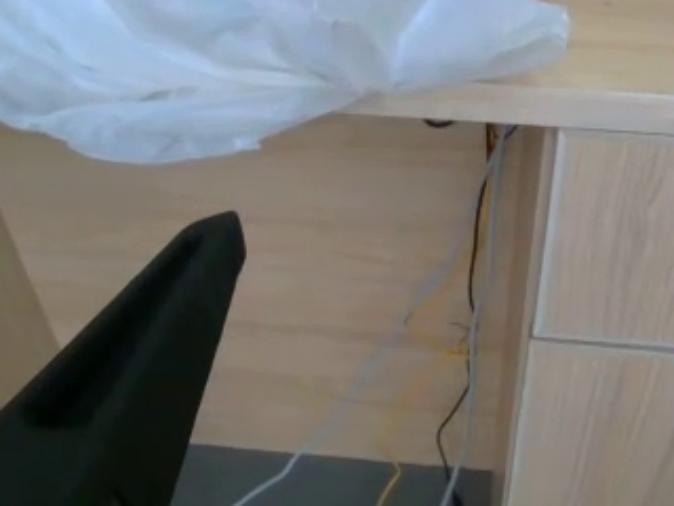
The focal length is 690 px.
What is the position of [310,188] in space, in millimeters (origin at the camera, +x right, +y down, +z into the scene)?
(-31, -82, 911)

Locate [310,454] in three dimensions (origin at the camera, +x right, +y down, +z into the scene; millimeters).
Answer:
(-43, 355, 1223)

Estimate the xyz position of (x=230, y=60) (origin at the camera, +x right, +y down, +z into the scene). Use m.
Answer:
(-0.036, -0.067, 0.250)

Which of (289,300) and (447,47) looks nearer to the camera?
(447,47)

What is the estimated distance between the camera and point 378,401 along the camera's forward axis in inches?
43.96

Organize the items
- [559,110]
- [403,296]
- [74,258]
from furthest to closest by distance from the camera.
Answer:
[74,258] > [403,296] > [559,110]

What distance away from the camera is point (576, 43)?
0.331 metres

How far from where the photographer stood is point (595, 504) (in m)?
0.457

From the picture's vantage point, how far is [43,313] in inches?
46.73

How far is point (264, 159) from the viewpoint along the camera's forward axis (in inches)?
35.72

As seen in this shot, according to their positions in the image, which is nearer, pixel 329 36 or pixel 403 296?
pixel 329 36

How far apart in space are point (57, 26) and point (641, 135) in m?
0.243

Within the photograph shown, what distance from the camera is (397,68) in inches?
8.73

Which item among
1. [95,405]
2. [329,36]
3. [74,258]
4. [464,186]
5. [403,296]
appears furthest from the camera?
[74,258]

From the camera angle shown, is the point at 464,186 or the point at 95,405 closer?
the point at 95,405

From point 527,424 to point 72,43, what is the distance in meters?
0.325

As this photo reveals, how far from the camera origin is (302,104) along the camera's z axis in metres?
0.270

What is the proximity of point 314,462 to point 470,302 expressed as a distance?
1.511 feet

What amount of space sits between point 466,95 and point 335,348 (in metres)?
0.805

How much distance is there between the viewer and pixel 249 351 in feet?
3.685

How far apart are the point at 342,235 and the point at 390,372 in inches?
10.18

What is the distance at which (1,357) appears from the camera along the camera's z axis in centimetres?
111.9

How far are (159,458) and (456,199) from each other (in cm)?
78.3
